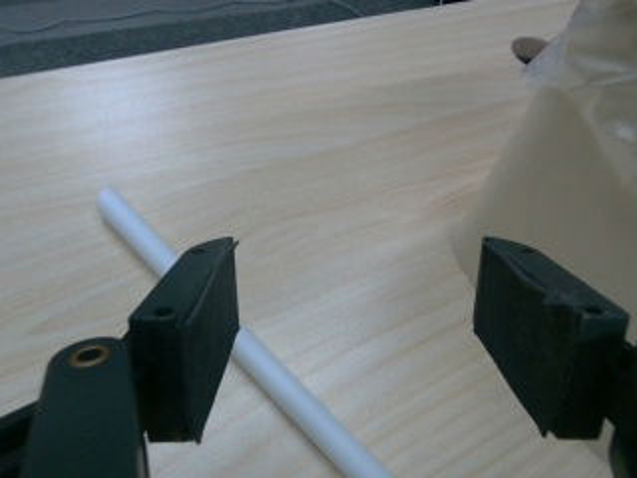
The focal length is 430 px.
the spot at pixel 136,184 observed depth	22.7 cm
camera-nearest of the white tube at 255,361 and the spot at pixel 166,357	The spot at pixel 166,357
the spot at pixel 263,263 z distance from camera	21.1 cm
the spot at pixel 514,363 depth	8.6 cm
real distance the spot at pixel 136,184 to the white tube at 255,361	11.6 cm
